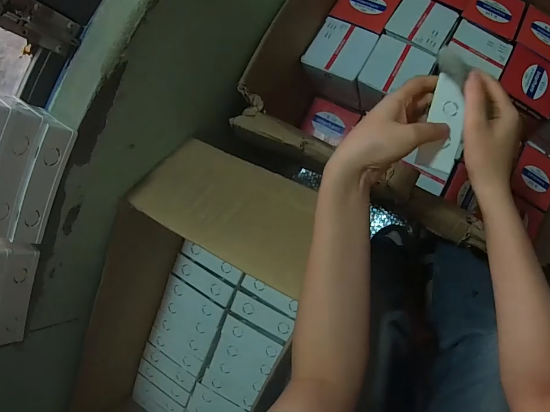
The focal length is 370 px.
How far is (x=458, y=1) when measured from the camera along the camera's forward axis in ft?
1.960

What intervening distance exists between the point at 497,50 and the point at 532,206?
0.365 metres

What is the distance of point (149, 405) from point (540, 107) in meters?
1.006

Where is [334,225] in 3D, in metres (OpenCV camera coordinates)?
(0.054, 0.017, 0.330)

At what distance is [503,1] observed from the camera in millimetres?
564

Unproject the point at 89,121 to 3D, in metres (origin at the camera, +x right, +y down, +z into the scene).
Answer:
(-0.202, -0.093, 0.352)

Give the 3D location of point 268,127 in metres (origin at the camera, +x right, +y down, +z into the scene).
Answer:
(-0.011, -0.120, 0.553)

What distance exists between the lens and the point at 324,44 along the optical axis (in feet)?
2.202

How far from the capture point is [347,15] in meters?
0.666

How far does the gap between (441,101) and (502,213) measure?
133 mm

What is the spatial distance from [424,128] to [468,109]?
0.157ft

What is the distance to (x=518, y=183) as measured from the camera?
2.242 ft

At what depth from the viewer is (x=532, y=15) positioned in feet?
1.792

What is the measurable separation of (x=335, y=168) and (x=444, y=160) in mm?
128

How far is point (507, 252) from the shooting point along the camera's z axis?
0.291 meters

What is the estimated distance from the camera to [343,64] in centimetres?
66.1

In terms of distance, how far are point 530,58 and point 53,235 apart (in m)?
0.844

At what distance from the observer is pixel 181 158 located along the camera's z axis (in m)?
0.510
